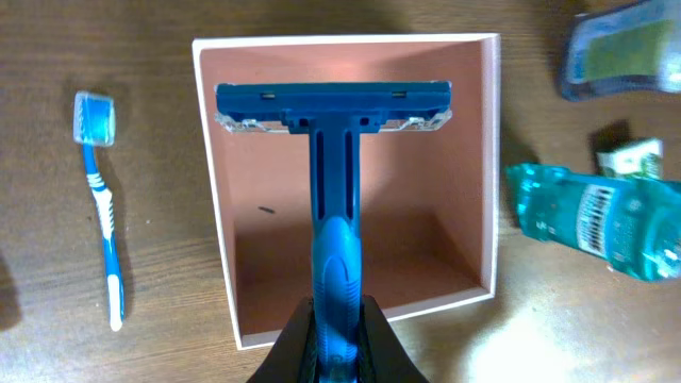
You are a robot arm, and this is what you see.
Query: The spot at pixel 491,316 vs the spot at pixel 89,29: how much deeper into the scene is the first (meters)?
Result: 0.136m
Query: What's the depth of the spot at pixel 559,287 in this frame (meters)?
Result: 0.405m
Query: How far from the camera would you say the spot at pixel 38,159 is (meters)?
Result: 0.257m
Query: 0.2m: is the spot at pixel 164,23 farther than that from the camera?
Result: yes
Query: Tell me how far into the scene the spot at pixel 339,69 sits, measured from the camera. Report lengths in meters.
Result: 0.297m
Query: If I'm looking through this camera, how far away is the spot at pixel 153,95 (meters)?
Result: 0.269m
Query: Give an estimate of the distance between the spot at pixel 559,287 and the spot at pixel 89,29. Report lengths in meters.
Result: 0.523m
Query: What is the distance between the spot at pixel 153,95 and the spot at pixel 491,316, measured point to point (meters)?
Result: 0.401m
